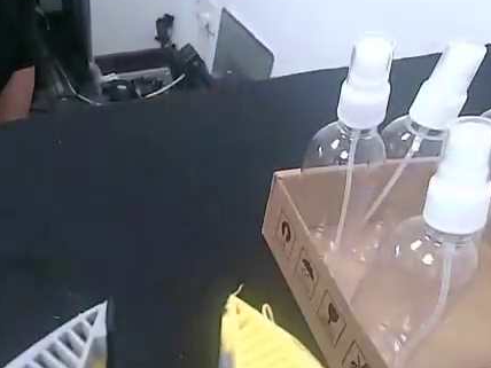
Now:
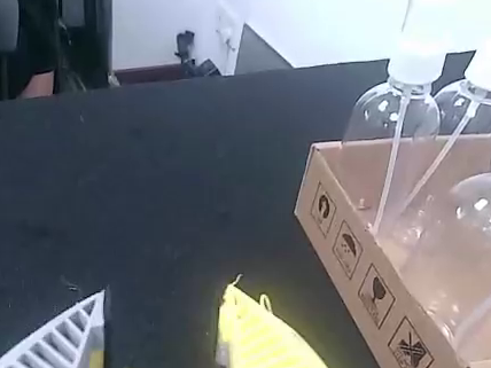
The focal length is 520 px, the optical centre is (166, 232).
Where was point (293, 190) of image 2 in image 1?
[261, 208]
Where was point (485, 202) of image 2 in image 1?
[420, 243]
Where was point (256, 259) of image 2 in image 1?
[227, 279]
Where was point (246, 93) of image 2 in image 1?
[218, 107]
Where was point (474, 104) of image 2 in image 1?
[418, 140]
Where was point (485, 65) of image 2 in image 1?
[425, 109]
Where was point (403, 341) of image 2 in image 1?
[353, 361]
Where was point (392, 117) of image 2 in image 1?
[343, 155]
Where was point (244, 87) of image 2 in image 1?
[219, 103]
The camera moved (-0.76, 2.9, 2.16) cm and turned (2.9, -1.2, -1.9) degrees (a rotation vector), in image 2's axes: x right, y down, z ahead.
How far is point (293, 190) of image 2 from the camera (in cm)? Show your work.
In image 1: (261, 208)
Lens distortion: small
Corrected for the turn = (261, 208) rotated by (-2.9, 1.2, 1.9) degrees = (273, 238)
Parallax in y = 238 − 190 = 48 px
Pixels from centre = 238 − 232 = 6 px
Depth = (focal length × move down − pixels from centre × move ahead) ÷ parallax = (520 × 2.9 − 6 × 2.16) ÷ 48 = (1508 − 12.96) ÷ 48 = 1495.04 ÷ 48 = 31.1 cm
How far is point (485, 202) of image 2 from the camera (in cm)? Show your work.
In image 1: (420, 243)
Lens distortion: small
Corrected for the turn = (420, 243) rotated by (-2.9, 1.2, 1.9) degrees = (433, 278)
Parallax in y = 278 − 202 = 76 px
Pixels from centre = 278 − 232 = 46 px
Depth = (focal length × move down − pixels from centre × move ahead) ÷ parallax = (520 × 2.9 − 46 × 2.16) ÷ 76 = (1508 − 99.36) ÷ 76 = 1408.64 ÷ 76 = 18.5 cm
